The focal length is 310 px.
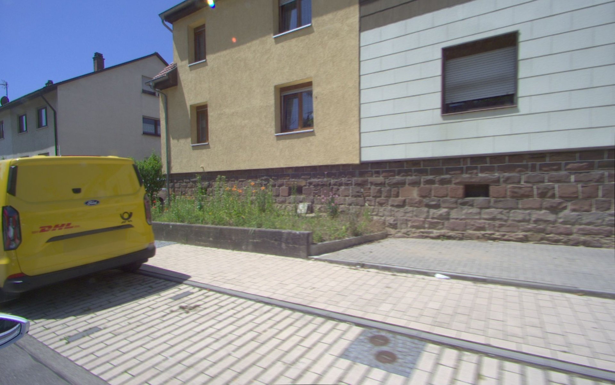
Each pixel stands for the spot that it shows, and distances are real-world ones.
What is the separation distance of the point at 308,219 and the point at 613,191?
19.4 feet

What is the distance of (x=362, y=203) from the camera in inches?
325

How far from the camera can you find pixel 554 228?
6136 millimetres

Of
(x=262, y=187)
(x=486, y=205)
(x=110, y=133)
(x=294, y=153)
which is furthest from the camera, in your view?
(x=110, y=133)

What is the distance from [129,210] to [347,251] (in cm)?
396

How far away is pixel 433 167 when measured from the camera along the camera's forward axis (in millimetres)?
7322

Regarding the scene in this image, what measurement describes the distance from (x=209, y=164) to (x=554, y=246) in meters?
10.1

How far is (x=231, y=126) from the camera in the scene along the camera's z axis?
10.7 meters

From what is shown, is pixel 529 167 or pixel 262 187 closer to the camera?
pixel 529 167

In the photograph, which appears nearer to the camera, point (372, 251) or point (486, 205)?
point (372, 251)

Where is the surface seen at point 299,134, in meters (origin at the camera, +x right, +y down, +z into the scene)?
(-0.23, -1.78, 9.19)

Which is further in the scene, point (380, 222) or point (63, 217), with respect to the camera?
point (380, 222)

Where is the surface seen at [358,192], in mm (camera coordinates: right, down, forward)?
(1307, -147, 8157)

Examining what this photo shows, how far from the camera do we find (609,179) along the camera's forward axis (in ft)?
18.6

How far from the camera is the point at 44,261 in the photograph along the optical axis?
13.1 ft

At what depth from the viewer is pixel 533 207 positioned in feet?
20.7

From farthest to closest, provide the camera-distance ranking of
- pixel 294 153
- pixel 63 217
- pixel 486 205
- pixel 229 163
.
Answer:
1. pixel 229 163
2. pixel 294 153
3. pixel 486 205
4. pixel 63 217

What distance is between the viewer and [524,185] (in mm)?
6378

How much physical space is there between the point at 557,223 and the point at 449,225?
1940 mm

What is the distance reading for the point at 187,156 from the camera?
1196 centimetres

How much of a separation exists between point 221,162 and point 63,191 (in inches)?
270

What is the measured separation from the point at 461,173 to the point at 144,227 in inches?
252

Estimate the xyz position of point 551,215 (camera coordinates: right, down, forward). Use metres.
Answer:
(4.76, 0.32, 6.16)
